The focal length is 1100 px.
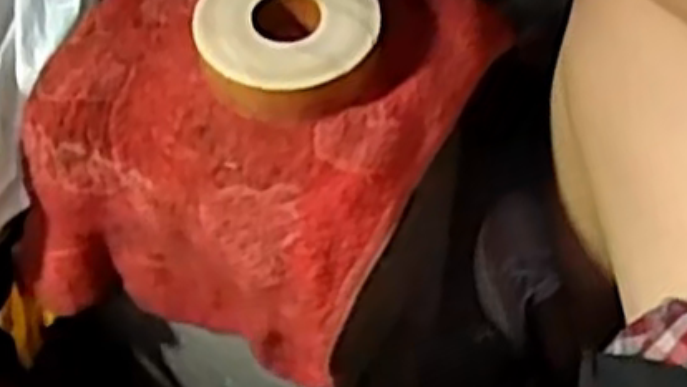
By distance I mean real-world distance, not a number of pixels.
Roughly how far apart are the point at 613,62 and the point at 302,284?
194 millimetres

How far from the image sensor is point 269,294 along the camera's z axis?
1.893 ft

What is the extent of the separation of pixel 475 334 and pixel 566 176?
0.965 feet

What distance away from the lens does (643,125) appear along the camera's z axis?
1.884 ft

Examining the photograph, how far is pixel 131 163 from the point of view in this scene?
57.1cm

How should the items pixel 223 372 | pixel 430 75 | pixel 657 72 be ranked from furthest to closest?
pixel 223 372 > pixel 430 75 > pixel 657 72

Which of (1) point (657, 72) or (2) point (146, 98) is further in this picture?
(2) point (146, 98)

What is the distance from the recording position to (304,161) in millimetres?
572

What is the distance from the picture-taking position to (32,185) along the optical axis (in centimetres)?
61.4

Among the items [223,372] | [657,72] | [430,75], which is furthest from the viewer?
[223,372]

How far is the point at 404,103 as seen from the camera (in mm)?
590

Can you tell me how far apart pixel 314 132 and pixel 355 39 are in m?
0.054

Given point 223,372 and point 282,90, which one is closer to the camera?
point 282,90

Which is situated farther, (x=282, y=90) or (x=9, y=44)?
(x=9, y=44)

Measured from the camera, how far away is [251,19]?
0.597 meters

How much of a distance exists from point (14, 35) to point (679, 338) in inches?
15.74

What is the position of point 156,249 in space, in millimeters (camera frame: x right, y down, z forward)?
(-104, 32, 611)

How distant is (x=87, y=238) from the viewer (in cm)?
62.1

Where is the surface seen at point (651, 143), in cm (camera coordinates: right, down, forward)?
(15.5, -2.6, 57.3)

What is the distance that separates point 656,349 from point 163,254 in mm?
265

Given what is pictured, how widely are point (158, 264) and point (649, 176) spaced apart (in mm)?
269

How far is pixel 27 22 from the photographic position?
2.118 feet

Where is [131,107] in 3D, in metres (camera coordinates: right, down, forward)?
(-0.116, -0.047, 0.596)
